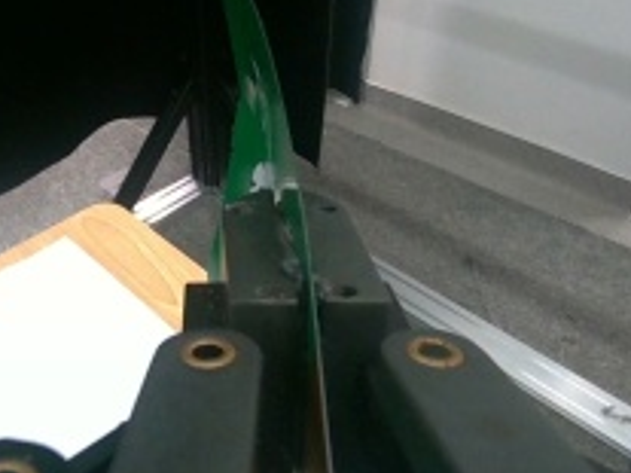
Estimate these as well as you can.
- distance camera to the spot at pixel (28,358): 0.43 m.
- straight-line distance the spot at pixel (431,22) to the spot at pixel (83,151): 0.95 m.
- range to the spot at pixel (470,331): 1.32 m.
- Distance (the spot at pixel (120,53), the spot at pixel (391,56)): 0.74 m.
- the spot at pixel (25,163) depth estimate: 1.44 m.
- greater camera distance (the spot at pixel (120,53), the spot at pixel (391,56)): The spot at pixel (391,56).
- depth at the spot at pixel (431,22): 1.68 m.
